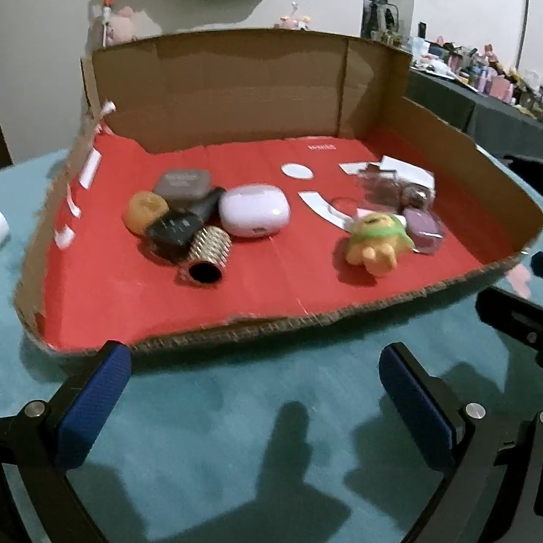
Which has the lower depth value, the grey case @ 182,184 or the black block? black block
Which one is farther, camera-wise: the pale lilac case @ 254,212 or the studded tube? pale lilac case
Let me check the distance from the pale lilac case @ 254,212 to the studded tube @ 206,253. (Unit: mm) 51
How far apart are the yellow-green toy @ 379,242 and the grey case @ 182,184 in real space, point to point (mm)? 163
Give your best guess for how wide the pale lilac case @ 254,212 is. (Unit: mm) 52
